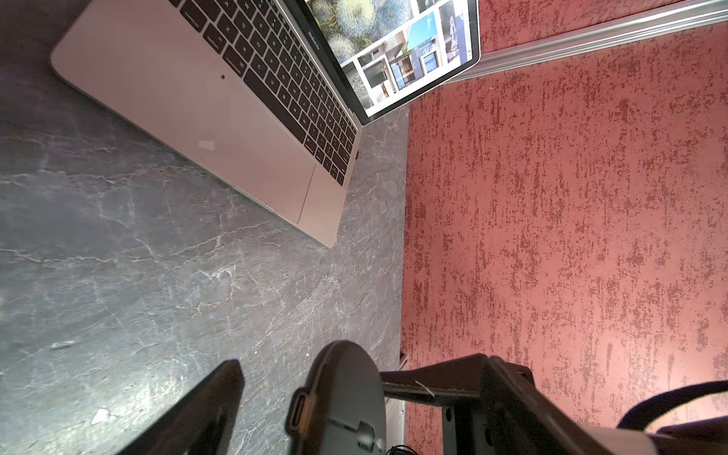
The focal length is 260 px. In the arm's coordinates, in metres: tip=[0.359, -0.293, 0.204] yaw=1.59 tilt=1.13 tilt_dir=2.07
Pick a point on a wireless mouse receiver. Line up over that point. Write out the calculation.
Wireless mouse receiver: at (357, 154)
Going straight down, the gripper lands at: (130, 296)
Offset right in the image ≈ 0.315 m
Offset up in the image ≈ 0.153 m
Image right, in the arm's axes = (cos(yaw), sin(yaw)) = (cos(1.59), sin(1.59)) = (-0.019, 1.000)
Image up, in the arm's axes = (-sin(yaw), cos(yaw)) = (-1.000, -0.019)
Move = offset right × image right + offset up × image up = 0.315 × (-0.019, 1.000) + 0.153 × (-1.000, -0.019) = (-0.159, 0.312) m
Goal = tip + move = (0.359, -0.293) + (-0.159, 0.312) = (0.200, 0.019) m
Length of the move = √((-0.159)² + 0.312²) = 0.350 m
Lined up before moving (within 0.02 m)? 0.350 ≥ 0.02, so no
